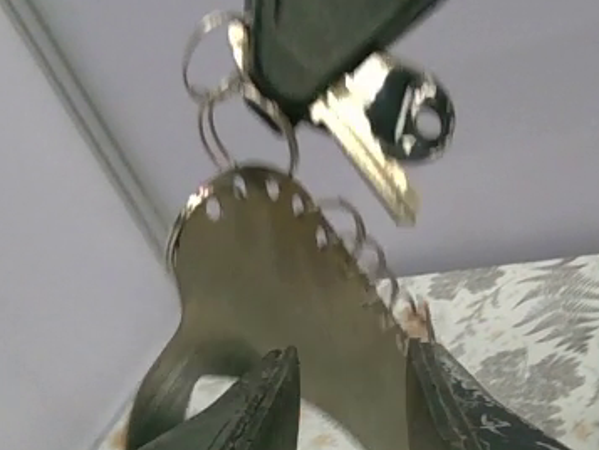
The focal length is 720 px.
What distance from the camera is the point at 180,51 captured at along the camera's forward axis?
33.04 inches

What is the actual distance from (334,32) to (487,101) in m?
0.626

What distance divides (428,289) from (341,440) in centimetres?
22.8

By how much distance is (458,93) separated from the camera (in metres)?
0.741

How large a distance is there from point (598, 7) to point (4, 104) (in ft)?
2.096

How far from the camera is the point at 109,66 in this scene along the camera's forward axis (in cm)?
89.0

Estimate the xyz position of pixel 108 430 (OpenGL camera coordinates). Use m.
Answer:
(-0.226, -0.246, -0.866)

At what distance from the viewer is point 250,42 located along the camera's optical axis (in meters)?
0.141

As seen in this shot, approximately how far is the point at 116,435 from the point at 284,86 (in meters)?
0.788

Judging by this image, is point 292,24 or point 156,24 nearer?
point 292,24

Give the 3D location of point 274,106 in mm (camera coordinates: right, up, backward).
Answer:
(-4, 23, -142)

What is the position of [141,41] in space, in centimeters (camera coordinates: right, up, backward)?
(-17.7, 20.8, -85.1)

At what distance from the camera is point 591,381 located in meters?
0.604

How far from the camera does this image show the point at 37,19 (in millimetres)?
880

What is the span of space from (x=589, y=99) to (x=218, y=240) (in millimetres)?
625

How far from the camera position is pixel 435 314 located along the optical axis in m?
0.780

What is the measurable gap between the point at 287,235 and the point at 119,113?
0.811 m

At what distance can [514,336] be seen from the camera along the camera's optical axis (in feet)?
2.286

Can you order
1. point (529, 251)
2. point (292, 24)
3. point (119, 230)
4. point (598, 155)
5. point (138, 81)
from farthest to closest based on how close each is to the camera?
point (119, 230) > point (138, 81) > point (529, 251) > point (598, 155) > point (292, 24)

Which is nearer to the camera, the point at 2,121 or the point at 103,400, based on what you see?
the point at 2,121

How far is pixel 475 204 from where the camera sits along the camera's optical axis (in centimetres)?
80.5

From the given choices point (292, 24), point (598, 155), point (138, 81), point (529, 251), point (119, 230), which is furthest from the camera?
point (119, 230)
